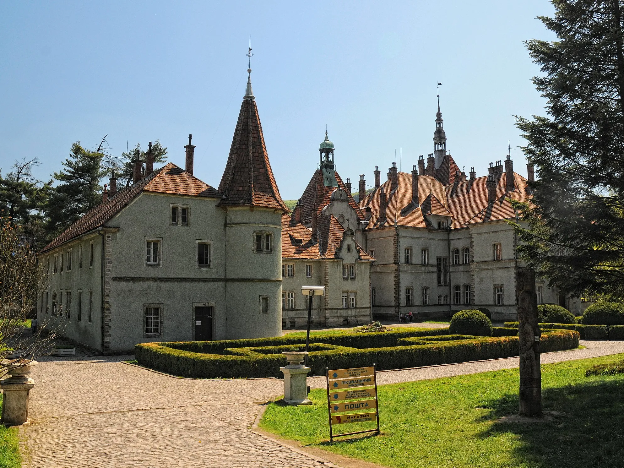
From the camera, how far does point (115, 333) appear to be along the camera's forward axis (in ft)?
85.7

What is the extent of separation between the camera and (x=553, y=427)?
399 inches

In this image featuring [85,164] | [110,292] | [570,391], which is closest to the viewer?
[570,391]

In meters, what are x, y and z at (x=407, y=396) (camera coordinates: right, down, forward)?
(2.56, 4.34, 14.35)

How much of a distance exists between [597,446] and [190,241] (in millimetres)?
23112

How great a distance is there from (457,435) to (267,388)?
299 inches

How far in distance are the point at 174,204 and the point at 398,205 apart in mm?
30057

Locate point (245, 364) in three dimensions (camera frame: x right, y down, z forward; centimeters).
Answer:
(-232, 456, 1872)

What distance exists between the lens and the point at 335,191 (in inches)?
1954

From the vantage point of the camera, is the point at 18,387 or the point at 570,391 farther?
the point at 570,391

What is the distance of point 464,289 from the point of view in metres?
53.5

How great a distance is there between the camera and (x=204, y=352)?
25.6 metres

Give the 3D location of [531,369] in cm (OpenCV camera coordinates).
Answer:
(464, 285, 1132)

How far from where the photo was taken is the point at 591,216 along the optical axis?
1402 cm

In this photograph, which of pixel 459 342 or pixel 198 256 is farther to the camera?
pixel 198 256

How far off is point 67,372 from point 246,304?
10.4 m

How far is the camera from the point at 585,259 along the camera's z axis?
565 inches

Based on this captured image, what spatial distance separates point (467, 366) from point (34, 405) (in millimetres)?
15531

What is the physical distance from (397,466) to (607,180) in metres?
9.99

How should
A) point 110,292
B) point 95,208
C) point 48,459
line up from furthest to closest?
point 95,208 → point 110,292 → point 48,459

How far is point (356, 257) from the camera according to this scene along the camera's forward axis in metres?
45.4

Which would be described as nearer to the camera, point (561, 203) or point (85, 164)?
point (561, 203)

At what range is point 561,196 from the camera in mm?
14396
